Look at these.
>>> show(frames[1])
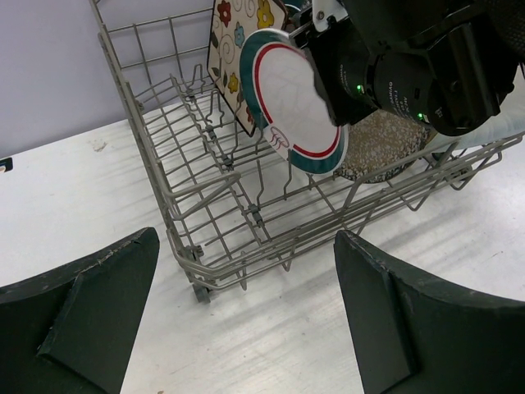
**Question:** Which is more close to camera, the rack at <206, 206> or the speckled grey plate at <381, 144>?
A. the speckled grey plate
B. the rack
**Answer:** A. the speckled grey plate

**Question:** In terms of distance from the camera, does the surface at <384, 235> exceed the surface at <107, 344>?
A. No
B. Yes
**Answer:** B. Yes

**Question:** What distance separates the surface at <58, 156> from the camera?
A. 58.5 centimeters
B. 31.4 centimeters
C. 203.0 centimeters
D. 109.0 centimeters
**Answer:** A. 58.5 centimeters

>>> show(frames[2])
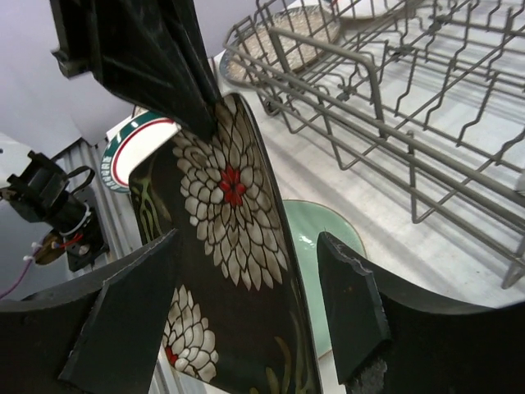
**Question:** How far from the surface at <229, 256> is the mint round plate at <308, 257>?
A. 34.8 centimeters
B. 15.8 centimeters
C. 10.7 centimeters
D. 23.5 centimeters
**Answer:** B. 15.8 centimeters

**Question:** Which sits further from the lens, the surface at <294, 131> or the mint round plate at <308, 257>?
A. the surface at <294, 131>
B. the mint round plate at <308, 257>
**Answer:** A. the surface at <294, 131>

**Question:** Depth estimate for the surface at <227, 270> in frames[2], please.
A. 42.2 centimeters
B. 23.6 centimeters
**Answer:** B. 23.6 centimeters

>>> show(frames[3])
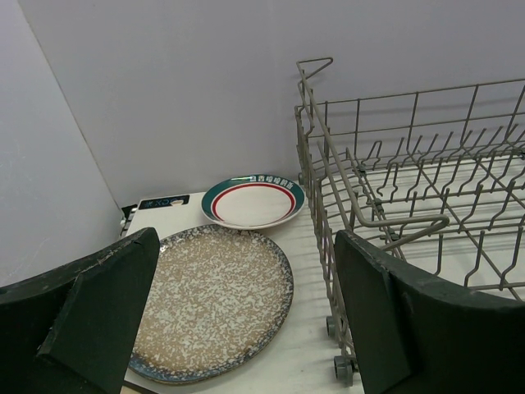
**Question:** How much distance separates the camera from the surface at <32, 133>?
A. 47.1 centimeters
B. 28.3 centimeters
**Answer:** A. 47.1 centimeters

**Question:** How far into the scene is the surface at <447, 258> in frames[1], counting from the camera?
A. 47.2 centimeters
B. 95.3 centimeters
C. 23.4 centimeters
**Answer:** A. 47.2 centimeters

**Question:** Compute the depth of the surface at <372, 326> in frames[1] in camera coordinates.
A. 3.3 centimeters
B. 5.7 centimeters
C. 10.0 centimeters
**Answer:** C. 10.0 centimeters

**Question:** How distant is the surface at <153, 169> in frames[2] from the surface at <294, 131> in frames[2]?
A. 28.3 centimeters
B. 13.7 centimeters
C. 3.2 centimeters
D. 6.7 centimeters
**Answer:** A. 28.3 centimeters

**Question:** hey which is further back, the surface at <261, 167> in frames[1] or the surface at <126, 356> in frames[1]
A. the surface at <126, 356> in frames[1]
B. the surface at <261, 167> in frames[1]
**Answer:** B. the surface at <261, 167> in frames[1]

